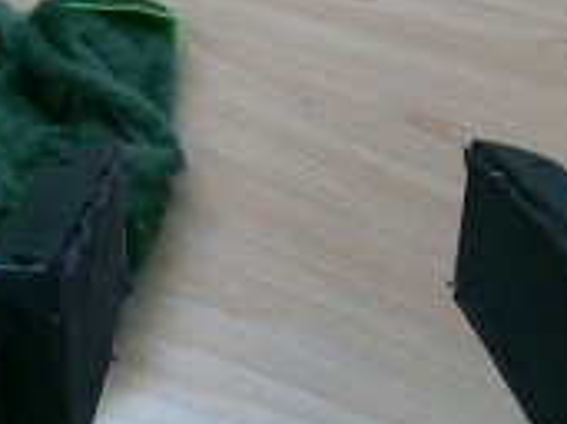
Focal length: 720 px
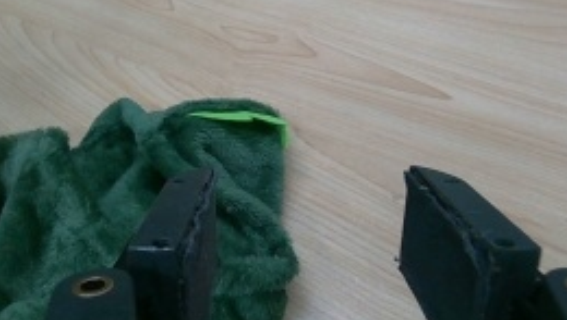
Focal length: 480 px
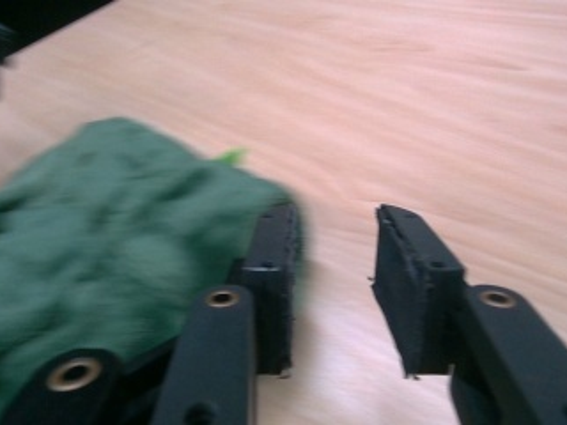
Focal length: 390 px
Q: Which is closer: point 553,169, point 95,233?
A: point 95,233
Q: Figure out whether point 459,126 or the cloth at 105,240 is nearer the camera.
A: cloth at 105,240
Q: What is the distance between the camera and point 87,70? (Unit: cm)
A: 38.9
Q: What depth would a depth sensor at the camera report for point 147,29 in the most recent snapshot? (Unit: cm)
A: 42.5
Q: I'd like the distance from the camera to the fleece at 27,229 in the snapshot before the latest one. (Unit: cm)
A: 17.2
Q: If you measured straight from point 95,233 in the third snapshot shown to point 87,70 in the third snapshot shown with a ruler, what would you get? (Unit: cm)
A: 29.0
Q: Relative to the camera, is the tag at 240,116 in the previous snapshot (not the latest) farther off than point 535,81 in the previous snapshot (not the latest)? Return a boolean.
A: false
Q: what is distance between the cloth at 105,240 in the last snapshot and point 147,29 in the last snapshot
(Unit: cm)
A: 34.3
